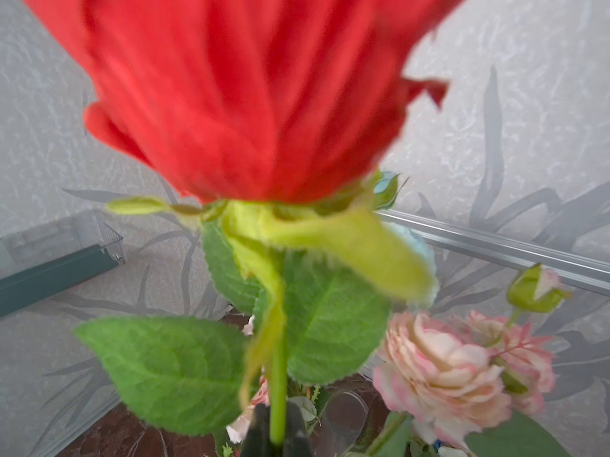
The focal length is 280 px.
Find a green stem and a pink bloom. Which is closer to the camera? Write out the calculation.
Green stem: pixel (276, 376), depth ≈ 8.1 cm
Pink bloom: pixel (435, 378), depth ≈ 15.0 cm
Compare the depths: 8.1 < 15.0
Answer: green stem
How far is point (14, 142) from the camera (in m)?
0.47
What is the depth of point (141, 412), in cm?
7.8
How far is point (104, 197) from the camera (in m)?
0.60
